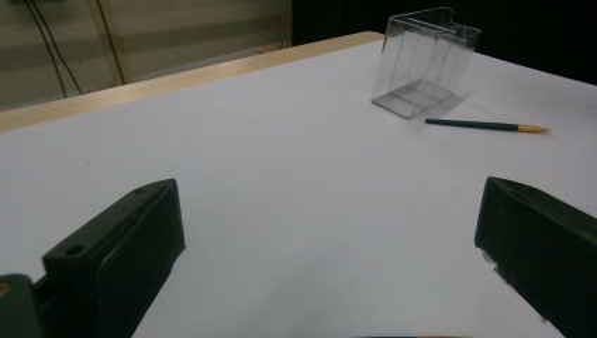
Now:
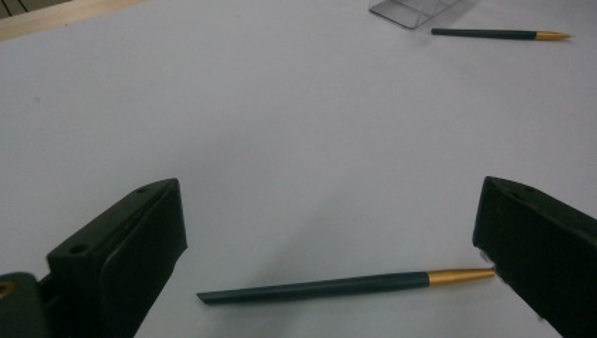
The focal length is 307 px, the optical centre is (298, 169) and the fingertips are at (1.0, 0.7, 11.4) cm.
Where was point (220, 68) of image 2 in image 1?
[240, 142]
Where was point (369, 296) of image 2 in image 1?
out of view
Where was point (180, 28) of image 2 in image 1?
[210, 109]
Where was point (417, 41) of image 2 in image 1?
[413, 128]
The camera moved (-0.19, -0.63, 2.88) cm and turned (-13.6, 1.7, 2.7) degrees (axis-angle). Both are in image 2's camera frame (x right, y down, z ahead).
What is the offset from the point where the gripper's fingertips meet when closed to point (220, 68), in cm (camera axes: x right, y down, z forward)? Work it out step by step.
Same point in image 1: (240, 142)
Lens distortion: small
Corrected for the turn = (240, 142) rotated by (13.6, -1.7, -2.7) degrees = (224, 68)
Shift in x = 224 - 220 = 4 px, too small to triangulate
Depth by eye: about 25.6 cm
Right of the camera = (x - centre x) * depth / focal length = (220 - 298) * 25.6 / 307 = -6.5 cm
Down from the camera = (y - centre y) * depth / focal length = (68 - 169) * 25.6 / 307 = -8.4 cm
Offset = (right, down, depth) - fingertips = (-6.5, -8.4, 25.6) - (1.0, 0.7, 11.4) = (-7.5, -9.1, 14.2) cm
If I closed now, would that point be between the fingertips? no
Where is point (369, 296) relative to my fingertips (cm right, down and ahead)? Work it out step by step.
Same point in image 1: out of view, so can't triangulate
Depth by eye: about 15.0 cm
Right of the camera = (x - centre x) * depth / focal length = (369 - 298) * 15.0 / 307 = 3.5 cm
Down from the camera = (y - centre y) * depth / focal length = (296 - 169) * 15.0 / 307 = 6.2 cm
Offset = (right, down, depth) - fingertips = (3.5, 6.2, 15.0) - (1.0, 0.7, 11.4) = (2.5, 5.5, 3.6) cm
If I closed now, would that point be between the fingertips? no
